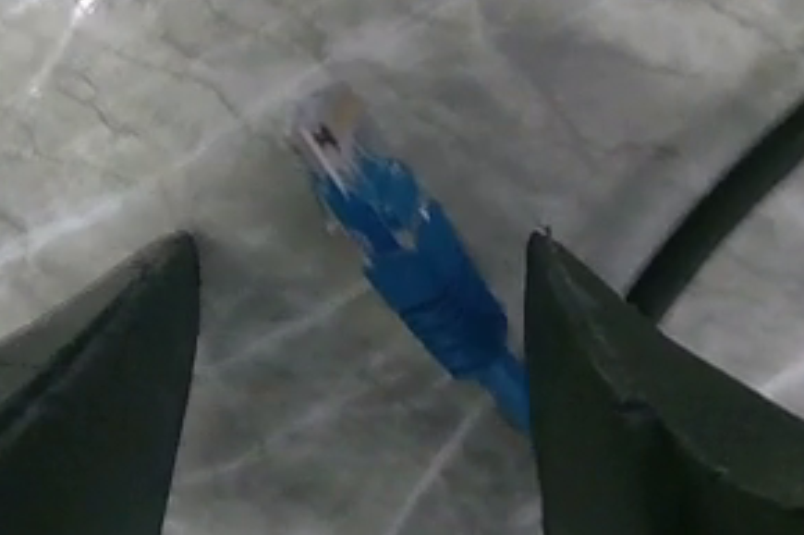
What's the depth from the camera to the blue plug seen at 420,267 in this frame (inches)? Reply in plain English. I'd estimate 5.6 inches.
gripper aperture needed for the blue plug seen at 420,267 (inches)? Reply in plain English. Approximately 0.5 inches.
